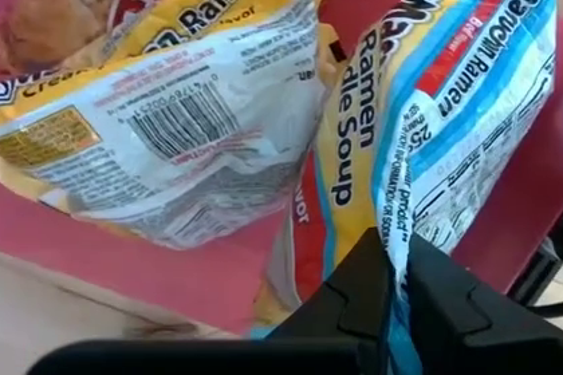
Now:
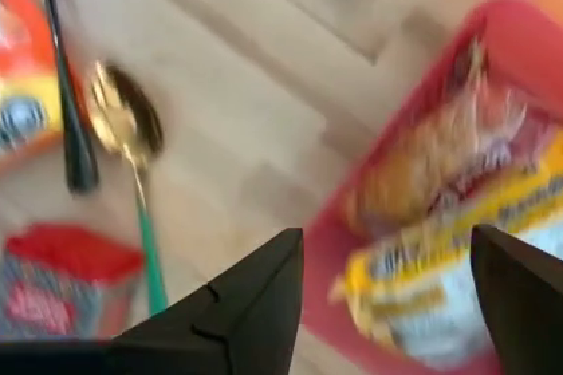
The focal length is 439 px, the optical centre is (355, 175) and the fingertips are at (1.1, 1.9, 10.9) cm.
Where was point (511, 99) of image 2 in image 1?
out of view
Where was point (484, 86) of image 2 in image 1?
out of view
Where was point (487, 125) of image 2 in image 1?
out of view
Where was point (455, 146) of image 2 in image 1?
out of view
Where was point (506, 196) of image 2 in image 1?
out of view
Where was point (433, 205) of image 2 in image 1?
[108, 26]
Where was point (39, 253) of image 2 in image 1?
out of view
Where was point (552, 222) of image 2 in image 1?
[245, 26]
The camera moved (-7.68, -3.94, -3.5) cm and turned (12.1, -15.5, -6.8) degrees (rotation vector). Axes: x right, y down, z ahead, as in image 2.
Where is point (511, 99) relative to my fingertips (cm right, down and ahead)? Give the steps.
In image 1: out of view, so can't triangulate
Estimated depth ~ 21.6 cm
Right of the camera = (x - centre x) * depth / focal length = (511 - 355) * 21.6 / 439 = 7.7 cm
Down from the camera = (y - centre y) * depth / focal length = (99 - 175) * 21.6 / 439 = -3.7 cm
Offset = (right, down, depth) - fingertips = (7.7, -3.7, 21.6) - (1.1, 1.9, 10.9) = (6.6, -5.6, 10.7) cm
Between the fingers? no
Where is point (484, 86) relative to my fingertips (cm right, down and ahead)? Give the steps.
In image 1: out of view, so can't triangulate
Estimated depth ~ 21.1 cm
Right of the camera = (x - centre x) * depth / focal length = (484 - 355) * 21.1 / 439 = 6.2 cm
Down from the camera = (y - centre y) * depth / focal length = (86 - 175) * 21.1 / 439 = -4.3 cm
Offset = (right, down, depth) - fingertips = (6.2, -4.3, 21.1) - (1.1, 1.9, 10.9) = (5.1, -6.2, 10.2) cm
Between the fingers? no
